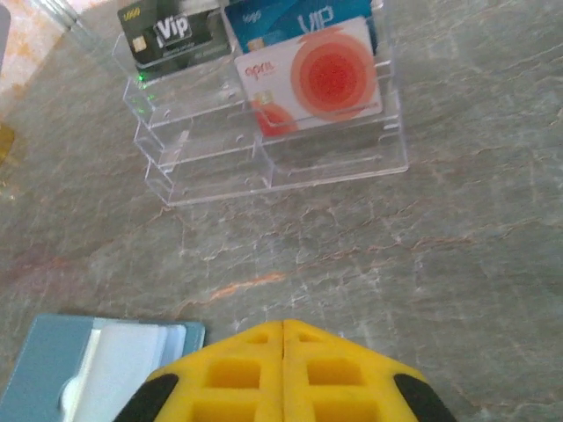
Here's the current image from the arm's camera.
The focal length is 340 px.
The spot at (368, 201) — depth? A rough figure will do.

9 inches, roughly.

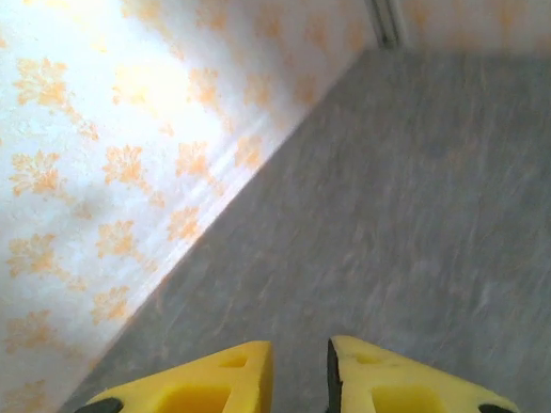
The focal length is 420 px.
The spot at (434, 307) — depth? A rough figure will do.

16 inches, roughly.

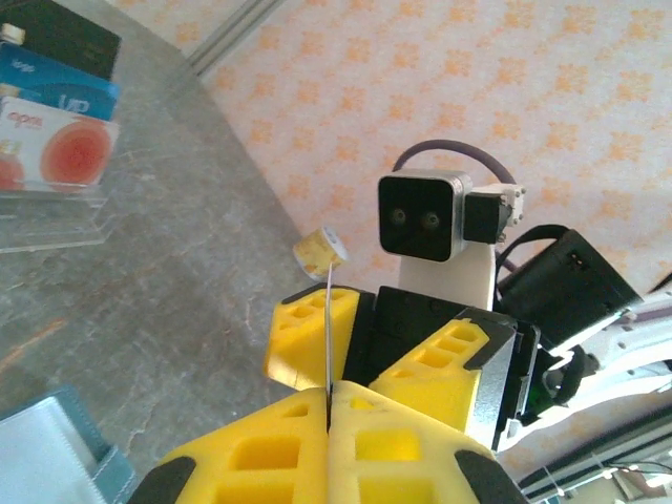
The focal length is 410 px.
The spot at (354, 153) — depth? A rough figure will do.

31 inches, roughly.

